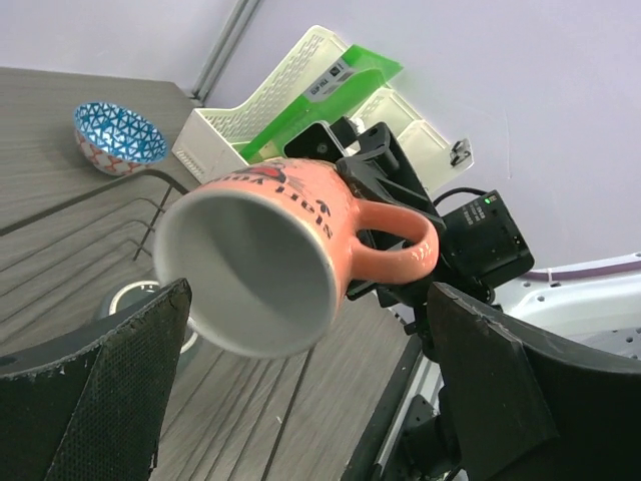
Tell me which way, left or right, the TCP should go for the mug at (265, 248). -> left
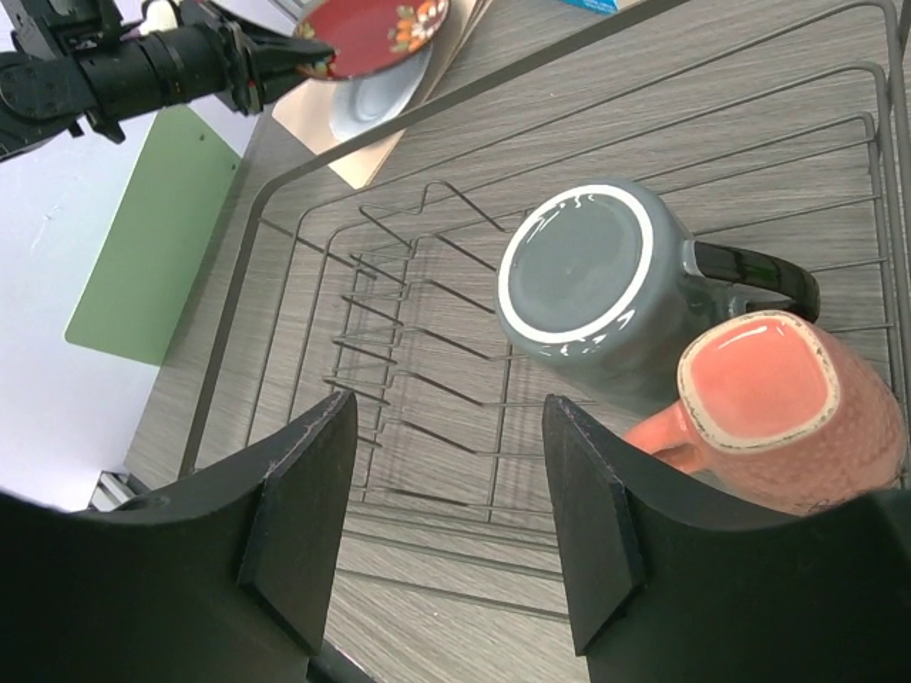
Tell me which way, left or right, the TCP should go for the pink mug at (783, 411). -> right
